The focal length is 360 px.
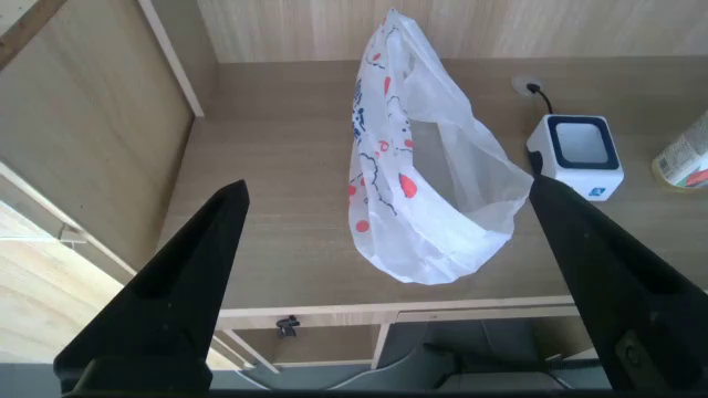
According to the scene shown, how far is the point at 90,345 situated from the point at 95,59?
0.433 meters

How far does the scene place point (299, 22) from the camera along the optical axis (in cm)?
61.9

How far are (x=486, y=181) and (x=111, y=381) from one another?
505 mm

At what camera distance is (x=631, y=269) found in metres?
0.084

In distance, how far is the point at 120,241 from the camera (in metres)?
0.447

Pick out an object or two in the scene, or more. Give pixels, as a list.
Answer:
- bag [426,166]

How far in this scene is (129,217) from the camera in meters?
0.463

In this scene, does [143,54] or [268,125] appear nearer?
[143,54]

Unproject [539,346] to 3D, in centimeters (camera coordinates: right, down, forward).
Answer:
(54.8, 39.5, 107.7)

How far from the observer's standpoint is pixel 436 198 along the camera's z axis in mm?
376

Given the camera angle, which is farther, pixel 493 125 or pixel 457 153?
pixel 493 125

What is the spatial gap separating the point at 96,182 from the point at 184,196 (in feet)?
0.413

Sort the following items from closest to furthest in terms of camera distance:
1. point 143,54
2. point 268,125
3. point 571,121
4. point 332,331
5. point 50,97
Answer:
point 50,97, point 143,54, point 571,121, point 268,125, point 332,331

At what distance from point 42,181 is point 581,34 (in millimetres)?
807

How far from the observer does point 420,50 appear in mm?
524

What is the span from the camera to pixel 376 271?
1.512 feet

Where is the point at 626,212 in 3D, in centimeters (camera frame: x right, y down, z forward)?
(38.2, 0.4, 51.1)

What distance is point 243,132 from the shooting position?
1.935ft
